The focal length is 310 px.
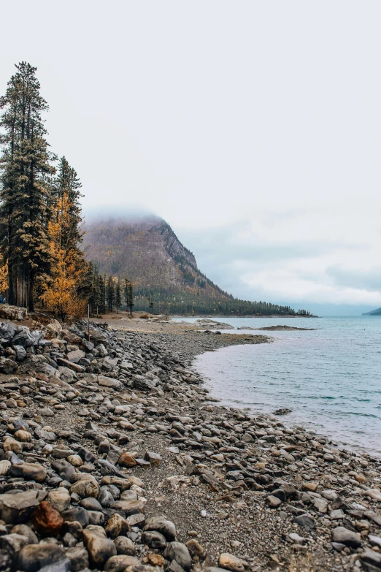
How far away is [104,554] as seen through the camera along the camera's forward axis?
333cm

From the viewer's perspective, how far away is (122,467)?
5930 millimetres

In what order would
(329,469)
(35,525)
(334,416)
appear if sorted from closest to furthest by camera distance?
(35,525), (329,469), (334,416)

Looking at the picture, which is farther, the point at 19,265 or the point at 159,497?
the point at 19,265

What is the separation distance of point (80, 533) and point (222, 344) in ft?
142

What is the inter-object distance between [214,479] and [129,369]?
1063cm

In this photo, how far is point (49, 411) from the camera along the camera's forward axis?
7797 mm

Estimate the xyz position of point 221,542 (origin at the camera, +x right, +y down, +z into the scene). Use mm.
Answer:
(420, 3470, 4195)

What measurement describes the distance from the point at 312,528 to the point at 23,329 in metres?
12.0

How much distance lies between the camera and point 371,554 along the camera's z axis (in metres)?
3.97

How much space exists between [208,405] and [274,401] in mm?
3764

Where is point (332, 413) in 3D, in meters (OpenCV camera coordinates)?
(6.21, 5.59, 13.55)

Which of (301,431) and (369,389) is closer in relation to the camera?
(301,431)

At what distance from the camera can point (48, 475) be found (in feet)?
15.4

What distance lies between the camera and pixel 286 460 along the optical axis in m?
7.67

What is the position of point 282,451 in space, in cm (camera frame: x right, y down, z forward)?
(244, 438, 820)

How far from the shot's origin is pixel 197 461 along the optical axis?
6.72 m

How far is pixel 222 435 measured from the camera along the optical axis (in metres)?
8.96

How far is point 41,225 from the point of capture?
2669 centimetres

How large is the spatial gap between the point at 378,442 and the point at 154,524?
9274mm

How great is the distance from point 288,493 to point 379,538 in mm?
1475

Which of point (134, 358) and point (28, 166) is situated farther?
point (28, 166)

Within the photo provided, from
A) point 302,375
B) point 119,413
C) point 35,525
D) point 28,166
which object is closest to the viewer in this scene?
point 35,525
